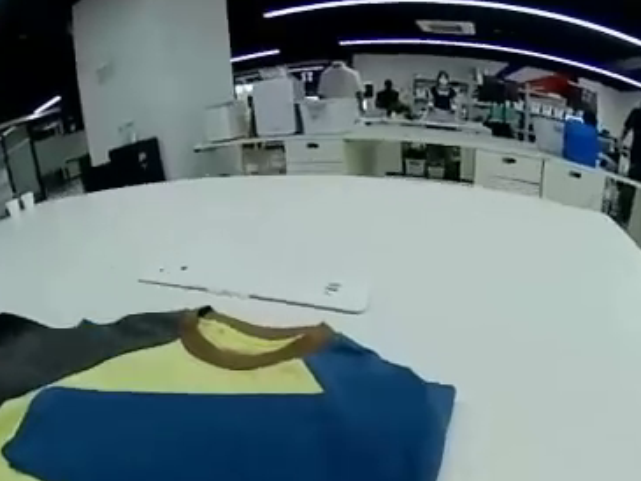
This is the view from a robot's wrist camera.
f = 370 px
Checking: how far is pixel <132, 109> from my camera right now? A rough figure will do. 2483 mm
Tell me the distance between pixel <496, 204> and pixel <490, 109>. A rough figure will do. 4881 mm
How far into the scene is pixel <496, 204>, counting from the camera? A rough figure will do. 696 mm
